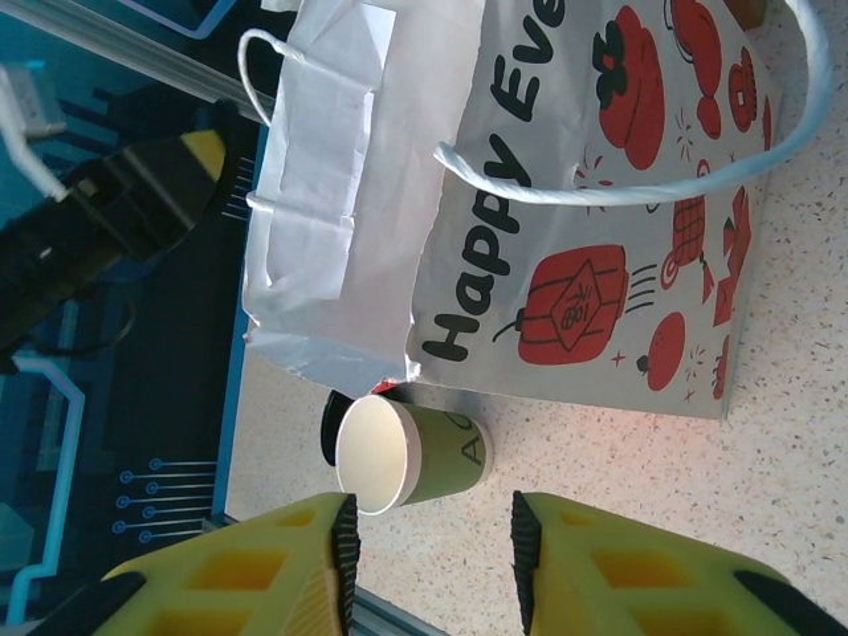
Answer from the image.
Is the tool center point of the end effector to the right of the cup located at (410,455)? yep
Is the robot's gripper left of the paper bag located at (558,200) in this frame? yep
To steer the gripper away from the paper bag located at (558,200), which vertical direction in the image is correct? down
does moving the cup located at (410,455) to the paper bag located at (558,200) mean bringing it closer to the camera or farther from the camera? closer
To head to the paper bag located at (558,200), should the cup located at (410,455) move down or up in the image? up
